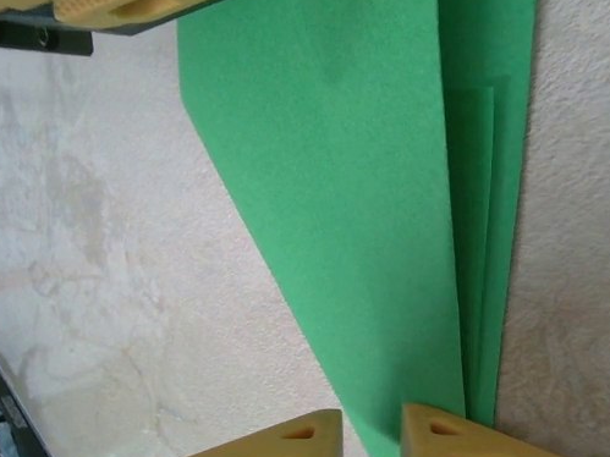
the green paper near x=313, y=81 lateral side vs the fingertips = Left.
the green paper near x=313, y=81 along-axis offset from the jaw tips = 3 centimeters.
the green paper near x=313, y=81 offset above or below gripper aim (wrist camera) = Up: 6 centimeters.
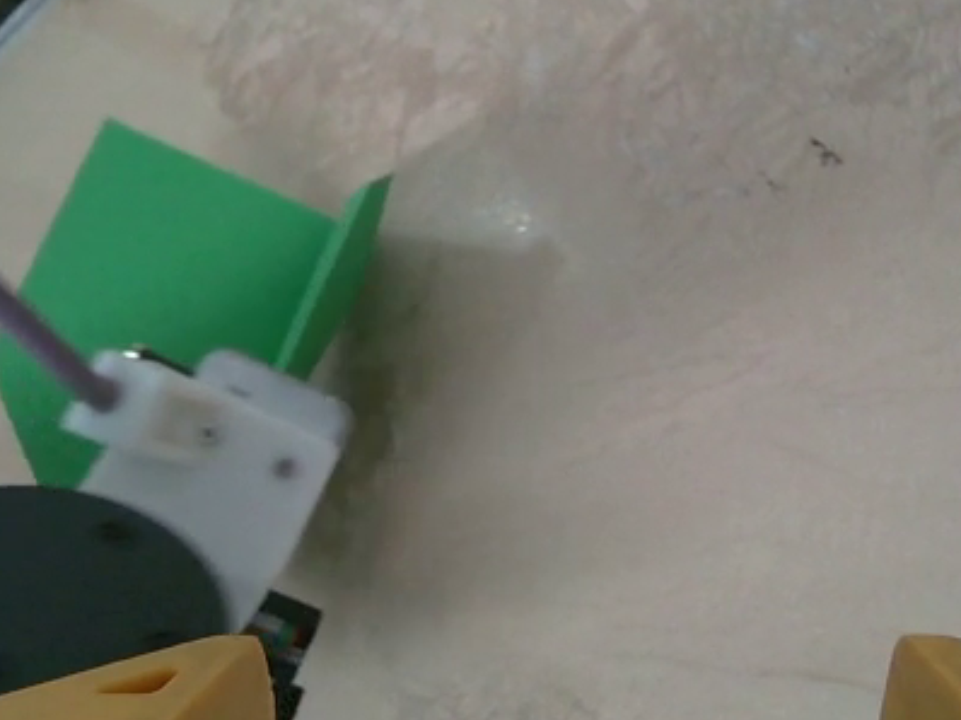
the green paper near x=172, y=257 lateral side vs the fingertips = Left.
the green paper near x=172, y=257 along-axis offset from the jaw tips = 26 centimeters.
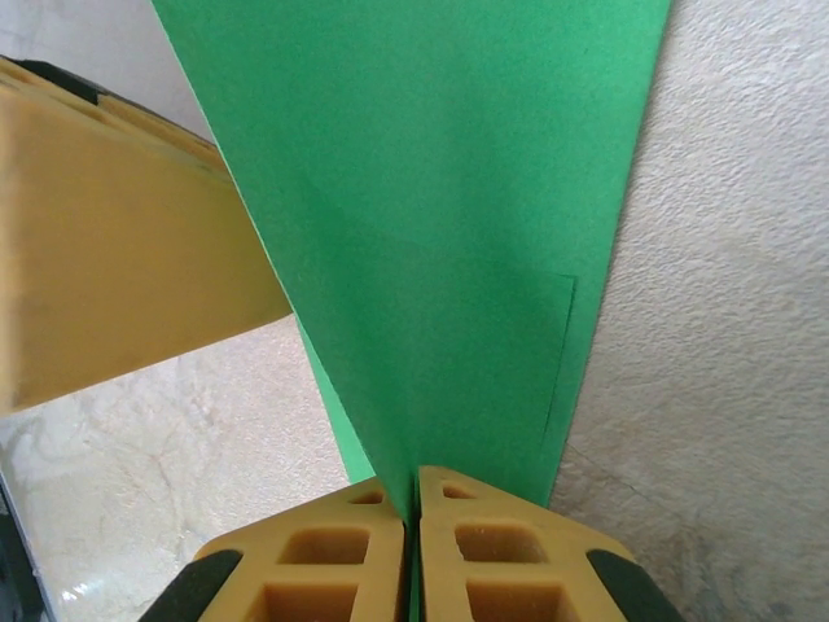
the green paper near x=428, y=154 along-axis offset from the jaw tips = 4 centimeters.
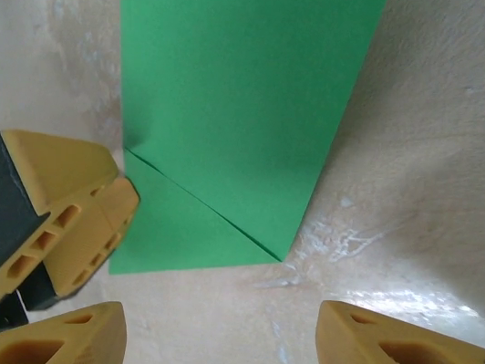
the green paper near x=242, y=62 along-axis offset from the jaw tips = 6 centimeters.
